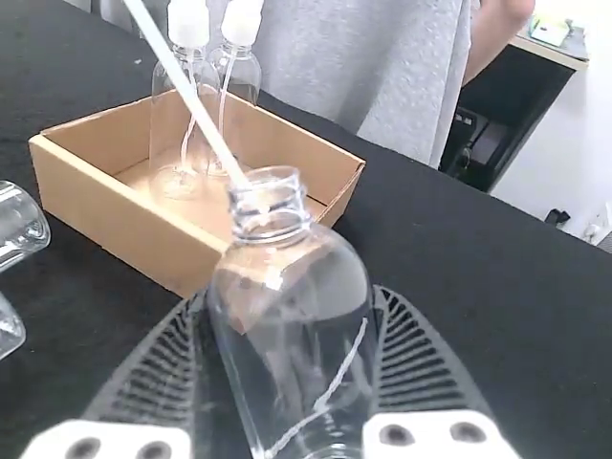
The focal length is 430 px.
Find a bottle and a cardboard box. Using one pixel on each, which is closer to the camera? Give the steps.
Bottle: pixel (290, 294), depth ≈ 10.5 cm
Cardboard box: pixel (71, 166), depth ≈ 23.3 cm
Comparison: 10.5 < 23.3
Closer: bottle
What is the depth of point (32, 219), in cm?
22.8
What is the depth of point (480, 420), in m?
0.080
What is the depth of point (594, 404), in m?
0.256
